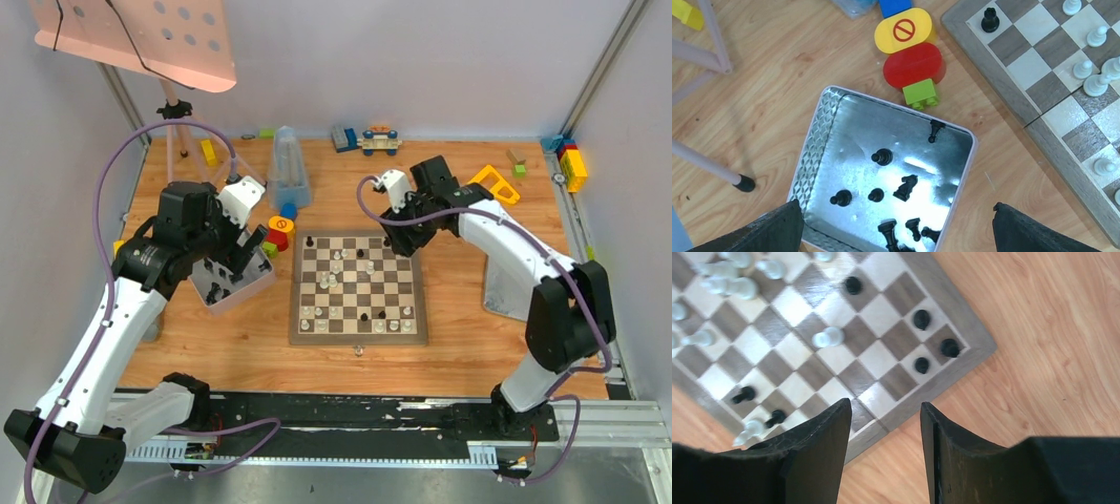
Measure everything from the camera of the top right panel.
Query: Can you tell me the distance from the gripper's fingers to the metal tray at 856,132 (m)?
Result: Approx. 0.259 m.
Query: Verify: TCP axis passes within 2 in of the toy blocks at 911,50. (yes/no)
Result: No.
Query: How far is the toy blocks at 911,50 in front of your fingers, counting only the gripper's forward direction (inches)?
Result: Approx. 9.3 in.
